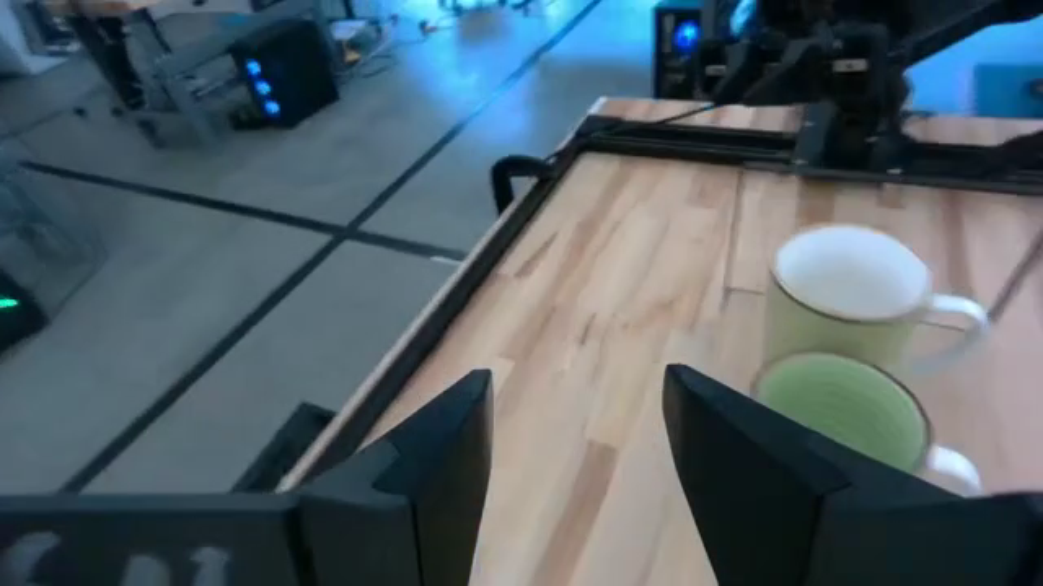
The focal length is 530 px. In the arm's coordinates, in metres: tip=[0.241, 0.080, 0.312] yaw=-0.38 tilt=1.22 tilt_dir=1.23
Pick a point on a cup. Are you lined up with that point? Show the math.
Cup: pixel (853, 298)
Where the gripper would land, going straight down: below the picture
Error right in the picture ≈ 0.178 m
Error up in the picture ≈ 0.182 m
Picture right, in the arm's axes = (cos(yaw), sin(yaw)) = (cos(-0.38), sin(-0.38)) = (0.929, -0.371)
Picture up, in the arm's axes = (-sin(yaw), cos(yaw)) = (0.371, 0.929)
Move = error right × picture right + error up × picture up = 0.178 × (0.929, -0.371) + 0.182 × (0.371, 0.929) = (0.233, 0.103) m
Target = tip + move = (0.241, 0.080) + (0.233, 0.103) = (0.474, 0.183) m
Length of the move = √(0.233² + 0.103²) = 0.255 m
Lined up (within 0.02 m)? 0.255 ≥ 0.02, so no
